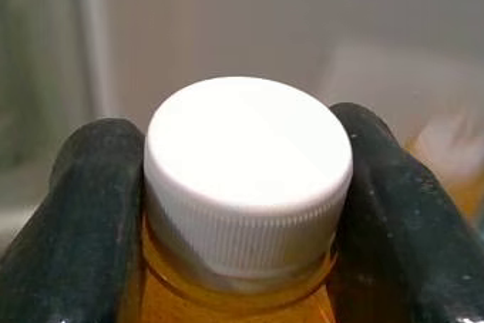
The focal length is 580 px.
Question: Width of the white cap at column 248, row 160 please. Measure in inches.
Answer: 1.0

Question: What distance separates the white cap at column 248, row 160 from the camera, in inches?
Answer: 2.9

